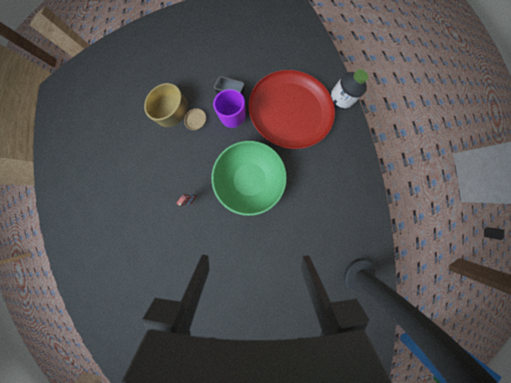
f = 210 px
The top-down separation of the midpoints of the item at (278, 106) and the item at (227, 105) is 0.14 m.
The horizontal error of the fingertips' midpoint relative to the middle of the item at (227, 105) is 0.25 m.
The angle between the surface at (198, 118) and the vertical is 90 deg.
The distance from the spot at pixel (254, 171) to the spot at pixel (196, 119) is 0.19 m.
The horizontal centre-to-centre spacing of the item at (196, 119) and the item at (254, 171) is 0.20 m.
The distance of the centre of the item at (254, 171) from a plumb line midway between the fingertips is 0.08 m.
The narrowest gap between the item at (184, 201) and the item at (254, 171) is 0.05 m.
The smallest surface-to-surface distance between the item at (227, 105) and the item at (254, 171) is 0.05 m.
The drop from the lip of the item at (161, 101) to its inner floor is 0.05 m.
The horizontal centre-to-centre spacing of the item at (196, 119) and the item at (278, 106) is 0.24 m.
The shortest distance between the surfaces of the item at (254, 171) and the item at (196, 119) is 0.10 m.
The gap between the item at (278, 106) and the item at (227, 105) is 0.01 m.
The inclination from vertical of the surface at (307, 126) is 90 deg.
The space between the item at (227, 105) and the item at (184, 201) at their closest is 0.18 m.
